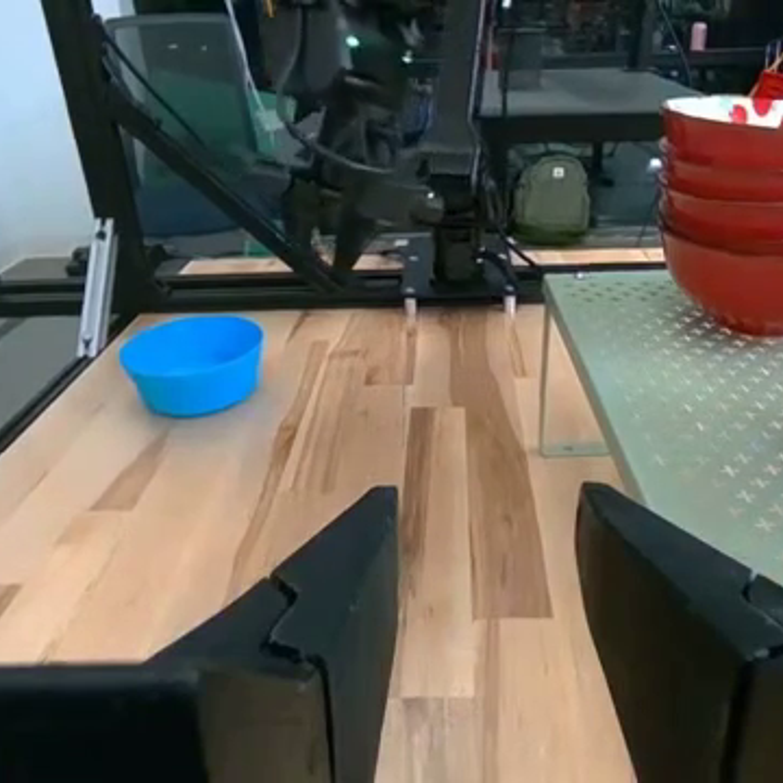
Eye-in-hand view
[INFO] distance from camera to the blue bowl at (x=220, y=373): 0.567 meters
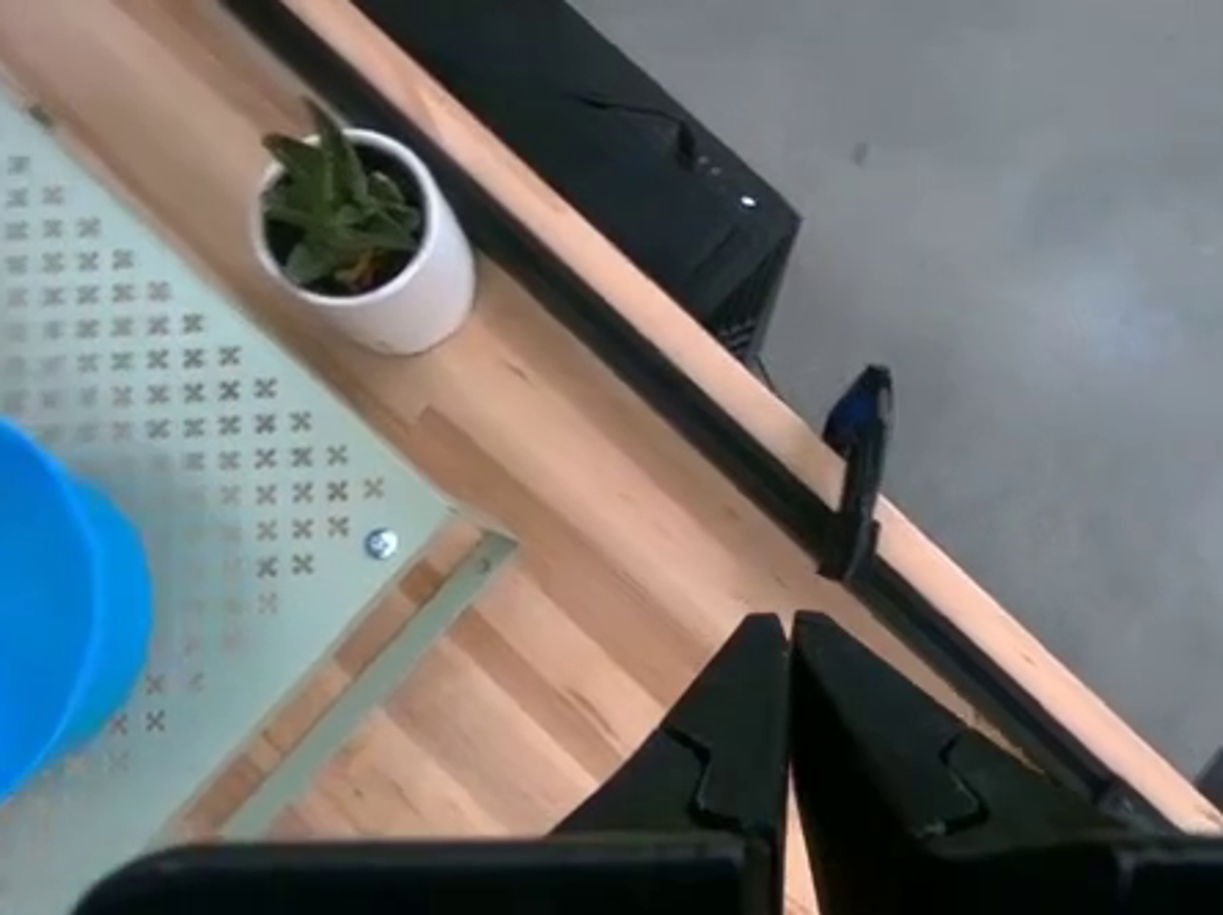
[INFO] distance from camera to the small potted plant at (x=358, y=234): 0.354 meters
